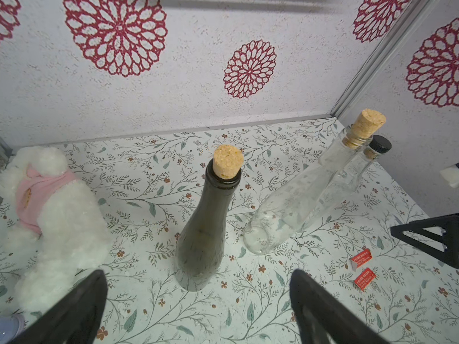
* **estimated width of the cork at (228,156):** 2.1 centimetres
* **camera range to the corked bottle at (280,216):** 32.5 centimetres
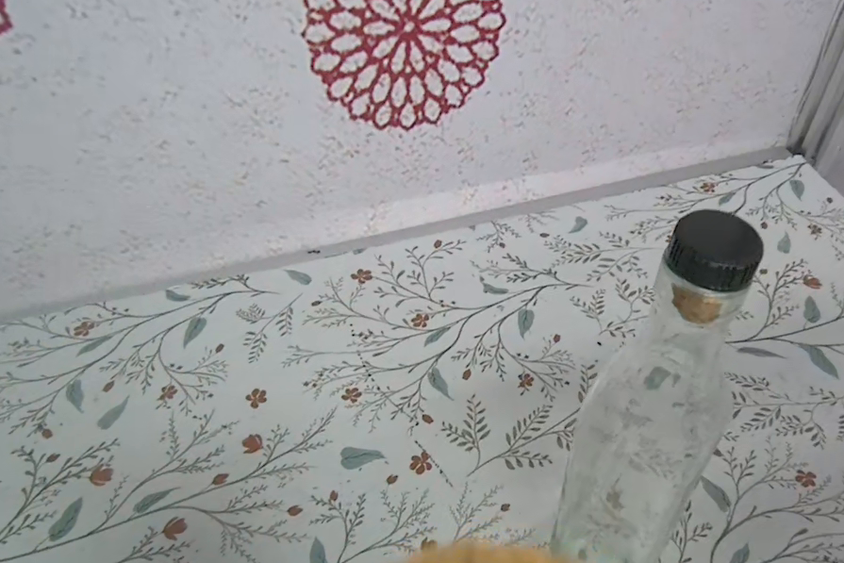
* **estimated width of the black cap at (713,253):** 3.0 centimetres
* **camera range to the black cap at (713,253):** 21.0 centimetres
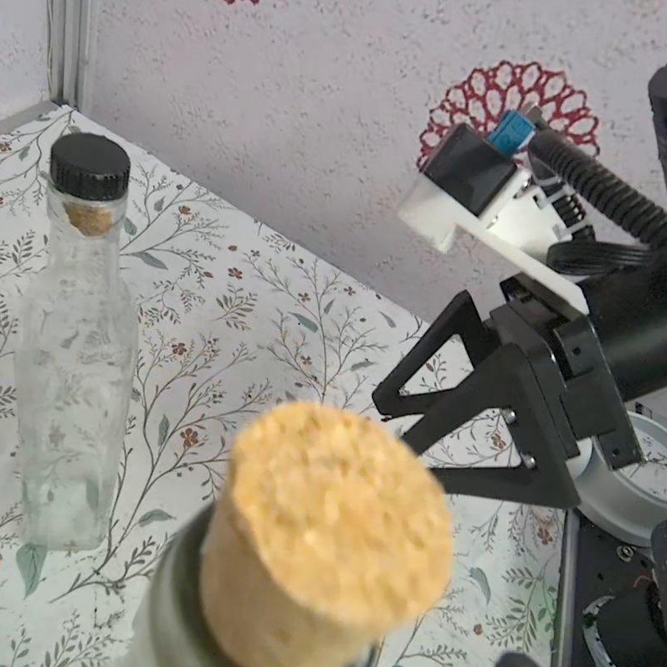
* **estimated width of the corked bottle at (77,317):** 5.0 centimetres
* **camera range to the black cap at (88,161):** 20.2 centimetres
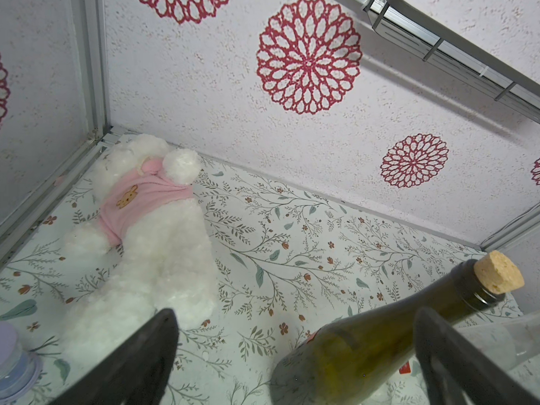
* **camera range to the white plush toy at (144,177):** 36.5 centimetres
